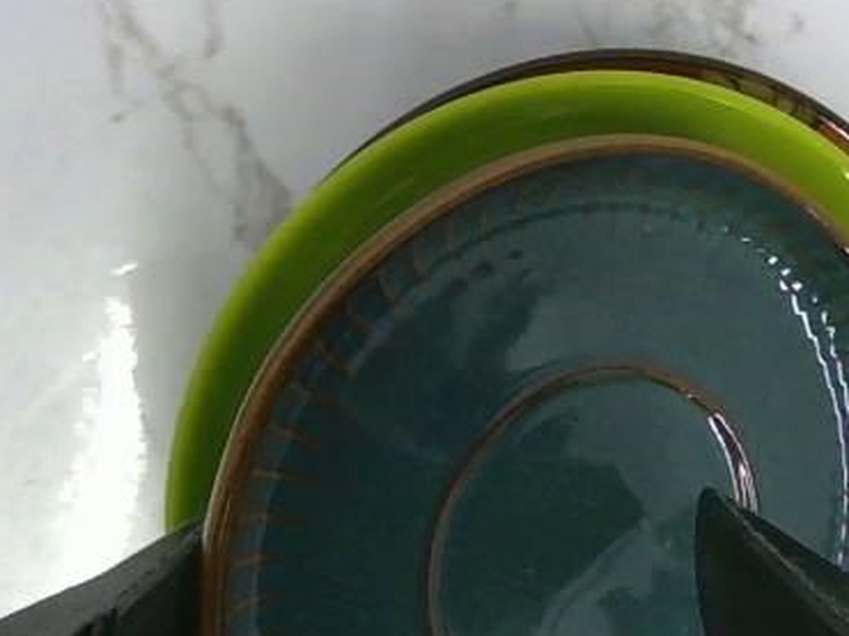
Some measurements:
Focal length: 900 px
| the lime-green plate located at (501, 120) offset from gripper (L/R) (mm; count right as positive) | 5 |
| the lime-green plate z distance from camera (mm) | 135 |
